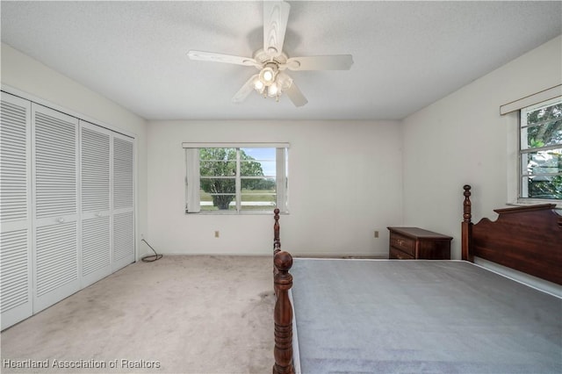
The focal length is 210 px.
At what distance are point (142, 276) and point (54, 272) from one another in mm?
859

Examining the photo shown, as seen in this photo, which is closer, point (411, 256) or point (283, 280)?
point (283, 280)

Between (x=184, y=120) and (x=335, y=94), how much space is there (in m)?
2.51

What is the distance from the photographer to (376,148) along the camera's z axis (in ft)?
11.9

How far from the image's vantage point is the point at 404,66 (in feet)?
6.51

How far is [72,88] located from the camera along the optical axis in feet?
7.59

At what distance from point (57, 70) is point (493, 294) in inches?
161

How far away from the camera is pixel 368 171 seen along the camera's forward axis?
3629mm

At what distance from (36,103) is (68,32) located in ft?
2.93

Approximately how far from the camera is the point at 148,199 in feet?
12.0

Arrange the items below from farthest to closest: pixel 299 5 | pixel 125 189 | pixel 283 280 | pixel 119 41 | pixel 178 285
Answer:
pixel 125 189 → pixel 178 285 → pixel 119 41 → pixel 299 5 → pixel 283 280

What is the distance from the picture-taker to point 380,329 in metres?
1.03

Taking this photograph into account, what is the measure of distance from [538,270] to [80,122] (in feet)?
14.5

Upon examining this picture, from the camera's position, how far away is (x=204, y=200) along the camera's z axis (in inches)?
148

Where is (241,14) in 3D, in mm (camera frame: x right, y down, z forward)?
(-256, -1107, 1379)

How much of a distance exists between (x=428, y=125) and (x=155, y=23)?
10.7ft

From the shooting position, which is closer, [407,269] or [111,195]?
[407,269]

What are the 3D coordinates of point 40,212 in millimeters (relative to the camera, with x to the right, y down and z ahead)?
(-2245, 242, 2010)

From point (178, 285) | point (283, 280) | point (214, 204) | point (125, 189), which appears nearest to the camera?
point (283, 280)

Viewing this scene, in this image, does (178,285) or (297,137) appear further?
(297,137)

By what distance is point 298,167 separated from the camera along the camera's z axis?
11.9 ft

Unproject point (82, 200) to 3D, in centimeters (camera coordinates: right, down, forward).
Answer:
(-227, 16, 246)

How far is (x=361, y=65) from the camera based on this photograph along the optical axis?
1.98 m
